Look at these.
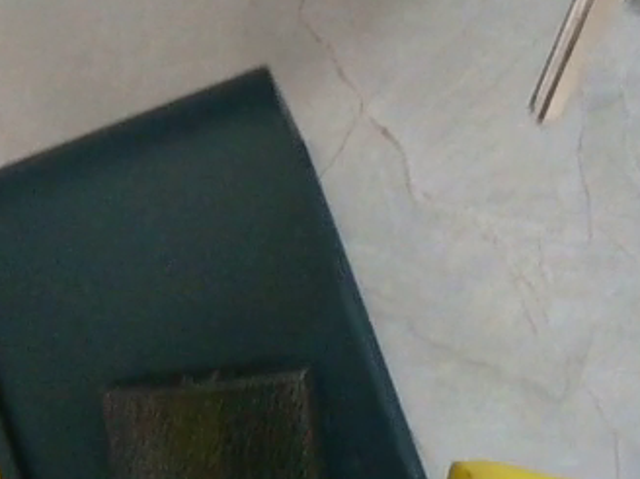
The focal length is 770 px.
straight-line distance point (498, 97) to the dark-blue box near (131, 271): 0.153 metres.
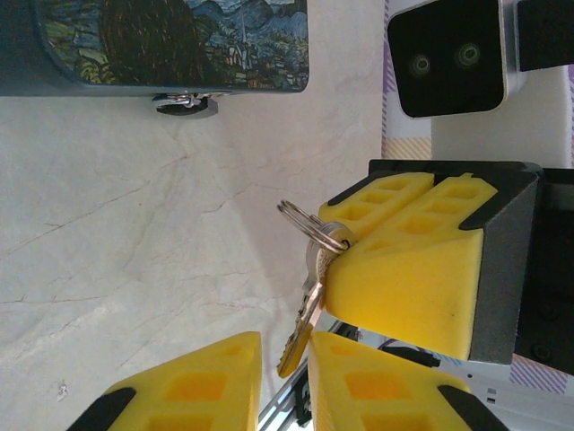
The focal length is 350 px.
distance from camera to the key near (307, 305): 0.090 metres.
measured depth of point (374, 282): 0.086 metres.
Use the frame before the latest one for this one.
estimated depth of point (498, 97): 0.241 metres.
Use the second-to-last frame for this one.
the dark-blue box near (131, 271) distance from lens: 0.124 metres.
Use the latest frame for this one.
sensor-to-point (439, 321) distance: 0.085 metres.
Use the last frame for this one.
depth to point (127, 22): 0.123 metres.
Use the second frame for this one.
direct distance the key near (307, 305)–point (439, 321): 0.032 metres.
